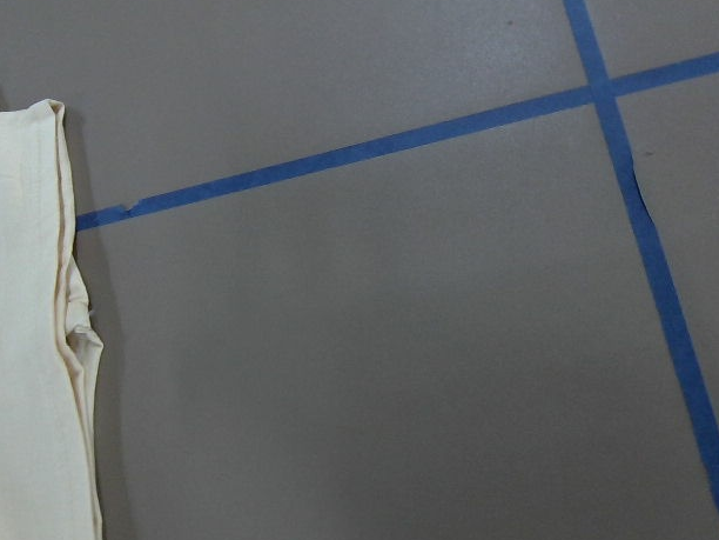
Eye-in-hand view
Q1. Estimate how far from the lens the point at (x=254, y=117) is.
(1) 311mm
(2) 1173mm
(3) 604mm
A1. 1

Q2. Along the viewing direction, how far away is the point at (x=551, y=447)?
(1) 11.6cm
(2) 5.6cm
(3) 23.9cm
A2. 3

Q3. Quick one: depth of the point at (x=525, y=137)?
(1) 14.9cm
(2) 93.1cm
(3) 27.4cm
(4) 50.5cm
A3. 3

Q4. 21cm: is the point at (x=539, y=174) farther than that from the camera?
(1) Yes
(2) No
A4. 1

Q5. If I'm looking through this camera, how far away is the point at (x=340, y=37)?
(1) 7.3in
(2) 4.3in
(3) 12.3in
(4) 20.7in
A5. 3

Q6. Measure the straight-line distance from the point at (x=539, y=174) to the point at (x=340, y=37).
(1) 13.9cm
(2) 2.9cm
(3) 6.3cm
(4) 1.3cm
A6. 1

